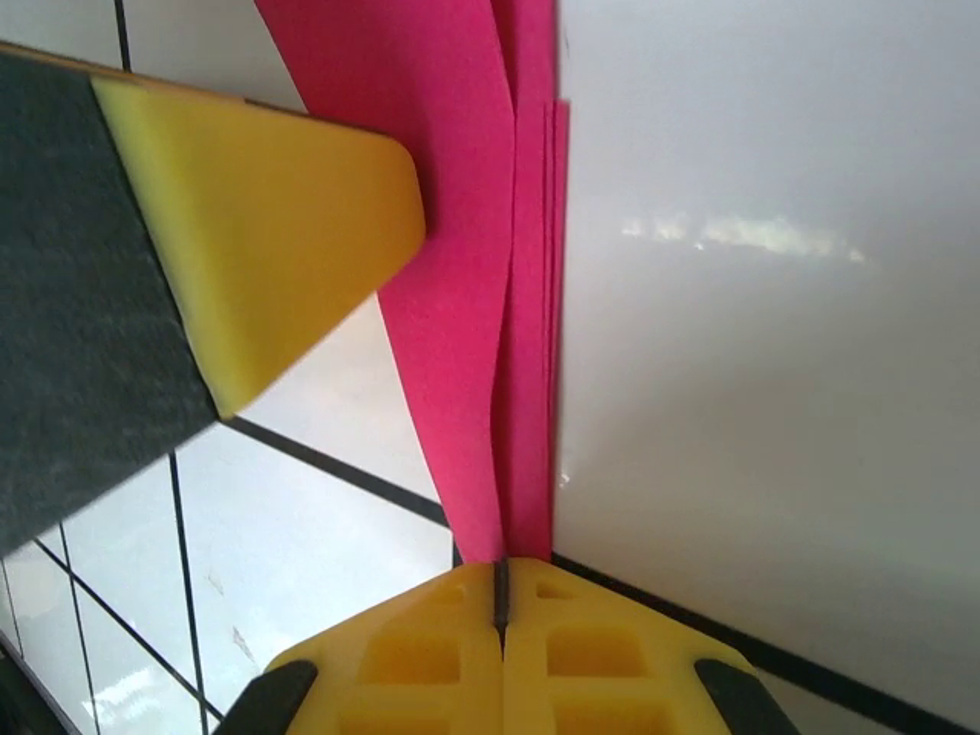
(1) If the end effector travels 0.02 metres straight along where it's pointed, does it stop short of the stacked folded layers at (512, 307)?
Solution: Nope.
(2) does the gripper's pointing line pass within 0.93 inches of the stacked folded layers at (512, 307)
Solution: Nope.
